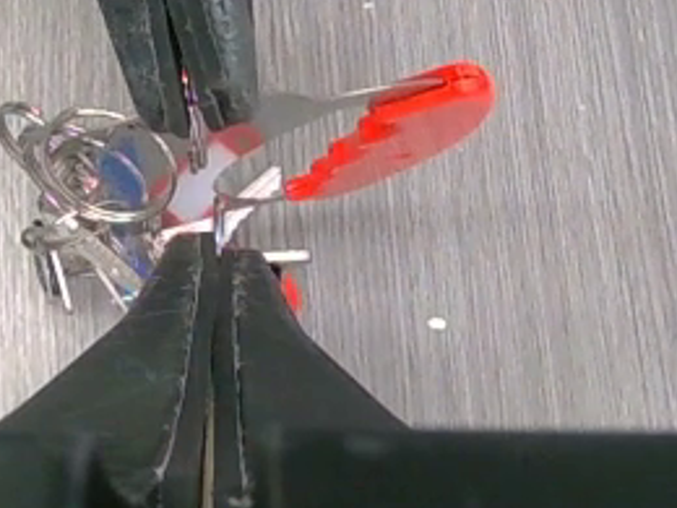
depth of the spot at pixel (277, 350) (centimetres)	10.3
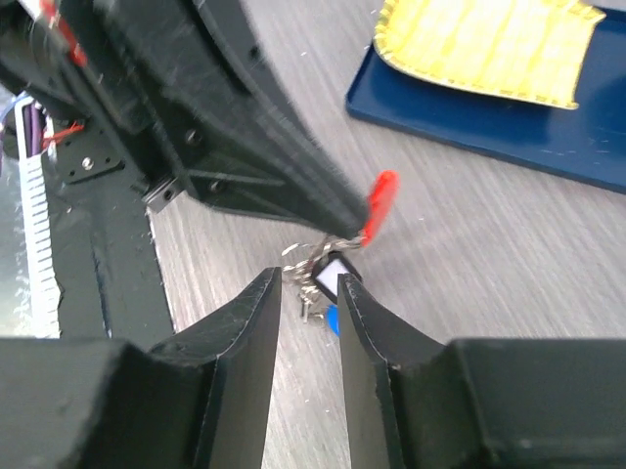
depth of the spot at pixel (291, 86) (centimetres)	42.5
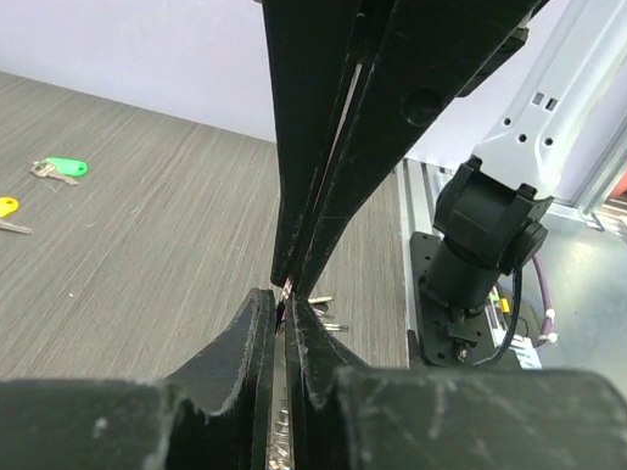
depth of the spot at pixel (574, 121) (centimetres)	35.6
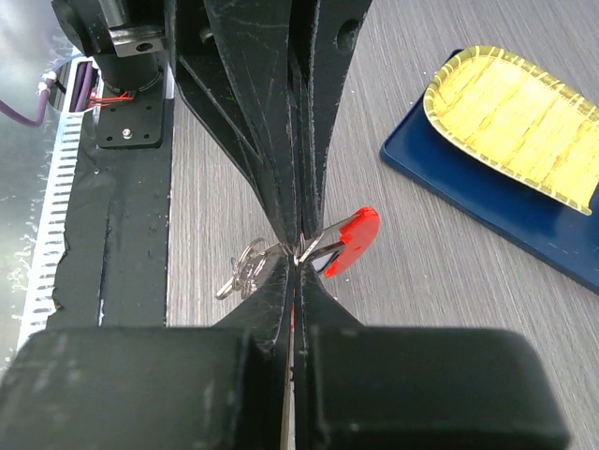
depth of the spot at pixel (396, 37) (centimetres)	49.0
